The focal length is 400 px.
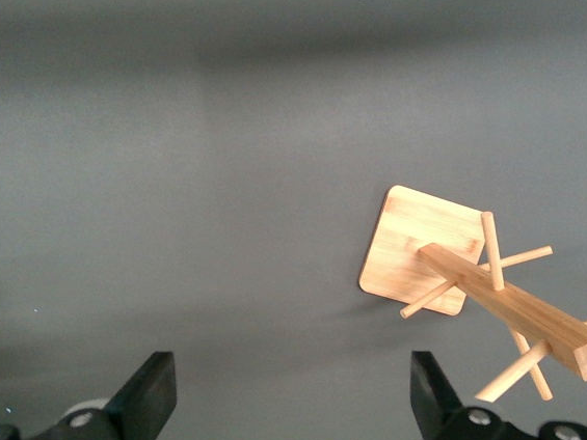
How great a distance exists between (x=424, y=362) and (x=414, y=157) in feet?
1.588

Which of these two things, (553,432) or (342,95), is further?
(342,95)

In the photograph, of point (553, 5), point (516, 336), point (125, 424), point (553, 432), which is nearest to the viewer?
point (553, 432)

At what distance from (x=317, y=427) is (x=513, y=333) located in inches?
14.75

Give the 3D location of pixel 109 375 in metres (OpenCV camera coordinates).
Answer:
(-0.271, 0.230, 0.601)

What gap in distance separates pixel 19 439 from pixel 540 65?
2.274 ft

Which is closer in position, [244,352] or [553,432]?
[553,432]

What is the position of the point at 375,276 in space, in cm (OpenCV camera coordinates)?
(12.2, 8.4, 59.0)

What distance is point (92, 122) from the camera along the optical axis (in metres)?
0.563

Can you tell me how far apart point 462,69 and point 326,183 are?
25.6 cm

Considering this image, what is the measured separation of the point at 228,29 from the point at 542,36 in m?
0.451

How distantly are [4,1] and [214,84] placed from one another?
0.943 ft

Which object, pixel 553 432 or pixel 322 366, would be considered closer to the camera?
pixel 553 432

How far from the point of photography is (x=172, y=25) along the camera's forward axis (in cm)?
55.2

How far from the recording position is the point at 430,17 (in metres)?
0.558

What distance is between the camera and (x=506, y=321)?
35.0cm

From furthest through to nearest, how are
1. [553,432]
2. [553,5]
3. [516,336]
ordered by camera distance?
[553,5] → [516,336] → [553,432]

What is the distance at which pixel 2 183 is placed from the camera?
56.8 centimetres

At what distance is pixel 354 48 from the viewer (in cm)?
56.0

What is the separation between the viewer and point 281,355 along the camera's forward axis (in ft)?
1.986

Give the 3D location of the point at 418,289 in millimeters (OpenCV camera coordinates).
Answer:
(187, 104, 592)

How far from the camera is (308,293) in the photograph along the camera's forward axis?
23.47 inches

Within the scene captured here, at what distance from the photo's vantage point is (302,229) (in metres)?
0.586
